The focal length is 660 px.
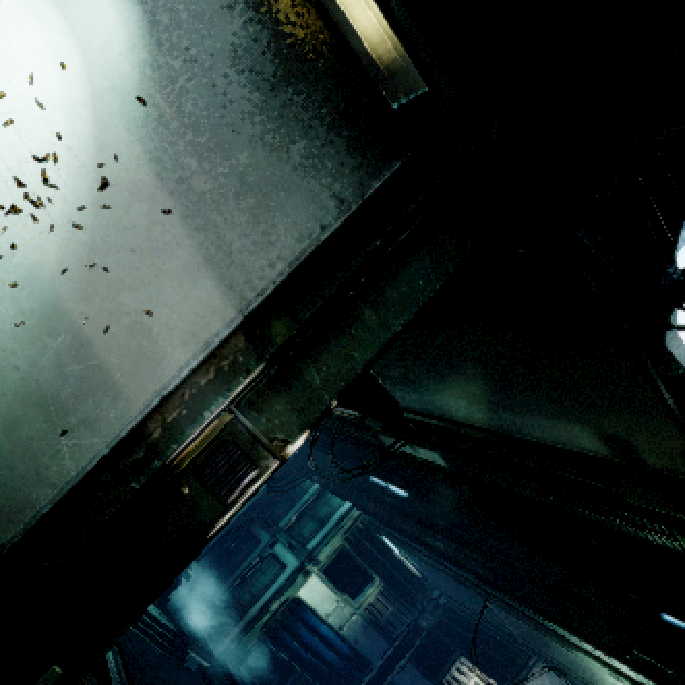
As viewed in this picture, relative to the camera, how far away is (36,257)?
203 cm

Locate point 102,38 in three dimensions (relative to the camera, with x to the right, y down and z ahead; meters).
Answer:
(-0.72, -0.90, 2.10)

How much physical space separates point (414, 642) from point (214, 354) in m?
14.7

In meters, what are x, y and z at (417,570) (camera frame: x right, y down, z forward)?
(1.77, 5.46, 15.27)

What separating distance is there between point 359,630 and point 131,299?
1456cm

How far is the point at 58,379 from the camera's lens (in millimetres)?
2065

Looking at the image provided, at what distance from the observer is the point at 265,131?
233 centimetres

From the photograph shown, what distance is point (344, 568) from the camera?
14.9 metres

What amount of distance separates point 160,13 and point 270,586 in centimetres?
1403

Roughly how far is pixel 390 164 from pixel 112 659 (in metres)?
8.22

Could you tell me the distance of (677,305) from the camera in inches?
120

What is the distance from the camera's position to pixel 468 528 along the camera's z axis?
428 inches

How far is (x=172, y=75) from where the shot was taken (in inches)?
86.3

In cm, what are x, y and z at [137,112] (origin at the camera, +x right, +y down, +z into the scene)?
(-64, -70, 215)

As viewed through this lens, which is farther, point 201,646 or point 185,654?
point 201,646

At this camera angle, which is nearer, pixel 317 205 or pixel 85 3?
pixel 85 3

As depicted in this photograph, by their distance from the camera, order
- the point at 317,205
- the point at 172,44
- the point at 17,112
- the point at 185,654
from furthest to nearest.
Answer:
1. the point at 185,654
2. the point at 317,205
3. the point at 172,44
4. the point at 17,112

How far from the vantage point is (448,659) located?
1426 centimetres

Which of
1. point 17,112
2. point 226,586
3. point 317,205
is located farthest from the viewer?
point 226,586

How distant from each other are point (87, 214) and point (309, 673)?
1490 centimetres

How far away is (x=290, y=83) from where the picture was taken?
2364 millimetres

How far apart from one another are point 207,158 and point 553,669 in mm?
12168

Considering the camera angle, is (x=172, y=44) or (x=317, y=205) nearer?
(x=172, y=44)
